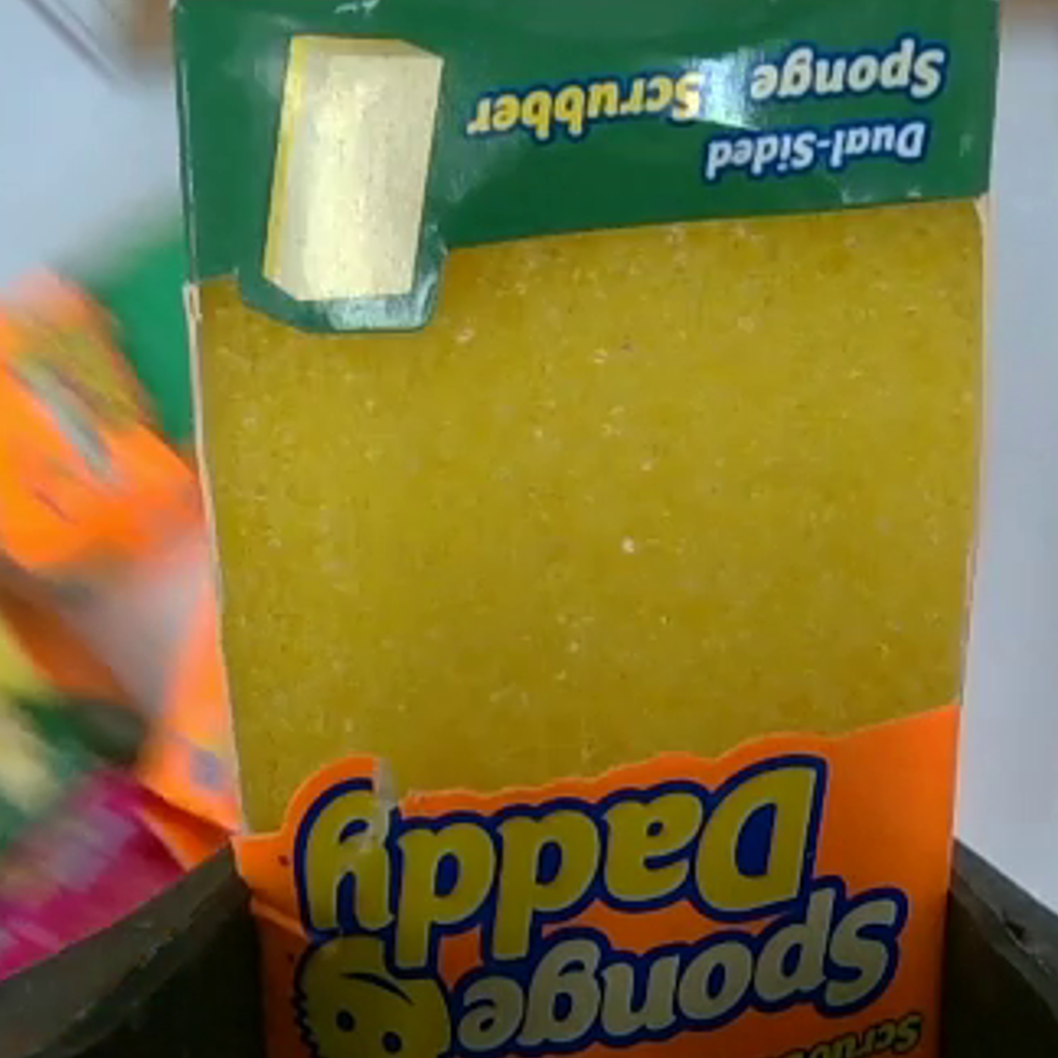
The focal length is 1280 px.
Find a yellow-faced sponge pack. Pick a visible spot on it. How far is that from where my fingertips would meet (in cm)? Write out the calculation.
Where the fingertips would meet: pixel (601, 851), depth ≈ 14.9 cm
Yellow-faced sponge pack: pixel (586, 275), depth ≈ 10.1 cm
Ahead = object depth − fingertip depth = 10.1 − 14.9 = -4.8 cm
Right of the fingertips ≈ 0.0 cm
Down from the fingertips ≈ -5.2 cm
Straight-line distance = √(ahead² + right² + down²) = √((-4.8)² + 0.0² + (-5.2)²) = 7.1 cm
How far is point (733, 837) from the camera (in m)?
0.11
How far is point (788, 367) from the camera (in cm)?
10.2
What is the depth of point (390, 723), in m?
0.11
